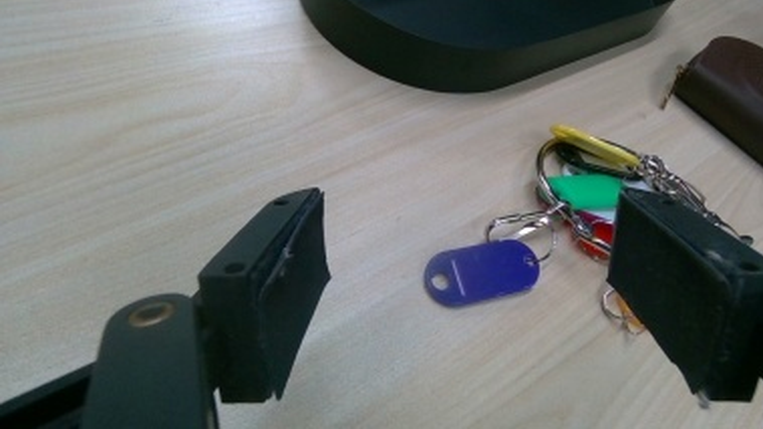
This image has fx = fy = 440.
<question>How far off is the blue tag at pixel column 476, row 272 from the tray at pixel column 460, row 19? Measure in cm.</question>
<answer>It comes to 16.6 cm.</answer>
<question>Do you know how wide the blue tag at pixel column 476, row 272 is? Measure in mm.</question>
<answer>About 20 mm, judging by the image.</answer>
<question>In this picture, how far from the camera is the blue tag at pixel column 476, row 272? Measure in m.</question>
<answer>Approximately 0.166 m.</answer>
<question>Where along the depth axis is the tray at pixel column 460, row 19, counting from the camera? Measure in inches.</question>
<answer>The tray at pixel column 460, row 19 sits about 10.4 in away.</answer>
